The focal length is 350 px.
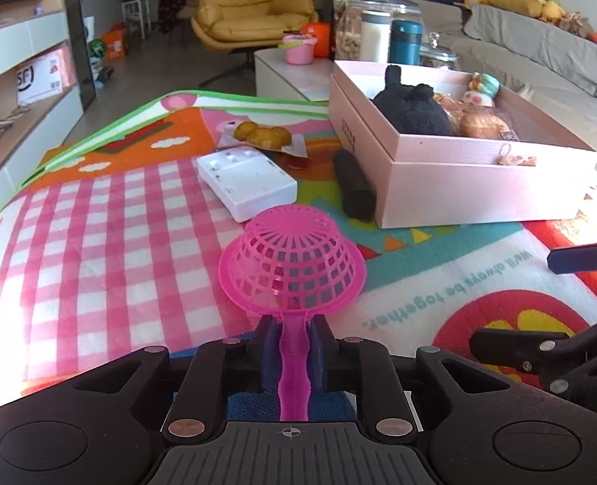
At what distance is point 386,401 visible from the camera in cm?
6.8

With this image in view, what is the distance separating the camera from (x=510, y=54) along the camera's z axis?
1470 millimetres

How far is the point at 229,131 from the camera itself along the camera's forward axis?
1.134ft

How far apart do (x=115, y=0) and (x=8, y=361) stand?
5366 millimetres

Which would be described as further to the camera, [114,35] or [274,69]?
[114,35]

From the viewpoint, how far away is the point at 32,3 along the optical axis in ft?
4.009

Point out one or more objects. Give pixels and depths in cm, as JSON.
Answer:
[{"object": "black plush", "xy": [411, 114], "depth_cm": 23.4}, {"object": "box", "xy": [477, 184], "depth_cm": 21.2}, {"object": "pink plastic strainer", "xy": [291, 259], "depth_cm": 15.4}, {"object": "black cylinder", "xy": [355, 189], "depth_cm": 23.2}, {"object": "colourful play mat", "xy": [110, 241], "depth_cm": 21.4}]

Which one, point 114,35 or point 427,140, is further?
point 114,35

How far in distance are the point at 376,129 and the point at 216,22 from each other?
195.6 centimetres

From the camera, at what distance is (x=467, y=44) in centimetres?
151.3

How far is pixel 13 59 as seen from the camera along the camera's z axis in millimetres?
991

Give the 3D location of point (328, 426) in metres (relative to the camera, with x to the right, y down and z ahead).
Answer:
(0.006, 0.035, 0.061)

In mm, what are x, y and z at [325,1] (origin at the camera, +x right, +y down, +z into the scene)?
(321, -2668, 3242)

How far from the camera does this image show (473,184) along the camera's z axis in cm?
21.2

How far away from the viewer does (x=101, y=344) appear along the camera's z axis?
0.511 feet

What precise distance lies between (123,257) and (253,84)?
2.141m

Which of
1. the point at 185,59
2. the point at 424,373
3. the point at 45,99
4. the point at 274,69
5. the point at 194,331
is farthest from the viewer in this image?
the point at 185,59

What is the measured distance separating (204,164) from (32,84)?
6.855 ft
